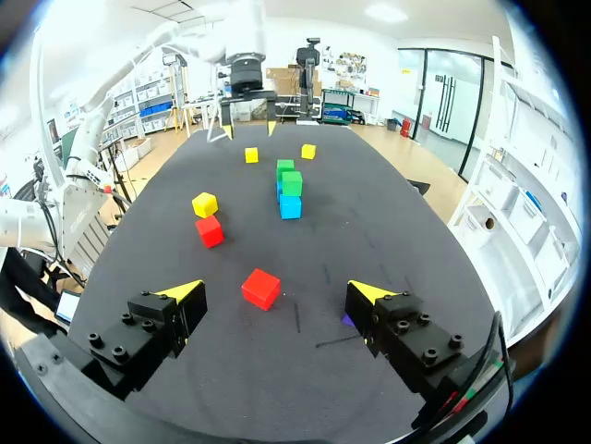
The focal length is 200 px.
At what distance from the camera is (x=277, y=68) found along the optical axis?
3.279m

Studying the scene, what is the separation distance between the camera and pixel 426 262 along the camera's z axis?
0.797 ft

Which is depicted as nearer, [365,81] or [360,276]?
[360,276]

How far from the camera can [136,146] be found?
2403 millimetres

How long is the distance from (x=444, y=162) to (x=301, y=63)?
3.142 meters

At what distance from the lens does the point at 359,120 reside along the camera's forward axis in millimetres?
3925

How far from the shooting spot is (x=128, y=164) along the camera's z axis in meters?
2.232

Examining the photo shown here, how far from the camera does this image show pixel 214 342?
16.5cm

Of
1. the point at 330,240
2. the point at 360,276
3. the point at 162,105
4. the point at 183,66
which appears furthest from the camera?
the point at 162,105

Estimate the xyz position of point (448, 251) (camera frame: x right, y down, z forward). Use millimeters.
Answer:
(302, 65, 256)

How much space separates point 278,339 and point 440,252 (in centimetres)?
29.9

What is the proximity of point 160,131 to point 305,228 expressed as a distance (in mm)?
5036

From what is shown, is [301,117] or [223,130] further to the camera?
[301,117]

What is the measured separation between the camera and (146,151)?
2.645m

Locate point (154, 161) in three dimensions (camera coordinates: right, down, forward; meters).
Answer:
(-1.922, -0.808, 2.394)

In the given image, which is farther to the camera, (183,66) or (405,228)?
(183,66)

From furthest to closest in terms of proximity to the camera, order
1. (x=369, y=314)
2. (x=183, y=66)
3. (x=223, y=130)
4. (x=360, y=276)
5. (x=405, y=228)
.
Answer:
1. (x=183, y=66)
2. (x=223, y=130)
3. (x=405, y=228)
4. (x=360, y=276)
5. (x=369, y=314)

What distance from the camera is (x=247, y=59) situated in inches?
13.01

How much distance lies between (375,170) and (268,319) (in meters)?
0.446

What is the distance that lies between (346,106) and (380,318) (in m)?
4.635

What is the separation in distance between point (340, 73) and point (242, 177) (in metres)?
4.816

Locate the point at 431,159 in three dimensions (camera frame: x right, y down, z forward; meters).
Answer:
(2.707, -1.014, 2.686)

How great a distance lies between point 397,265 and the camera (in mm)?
244
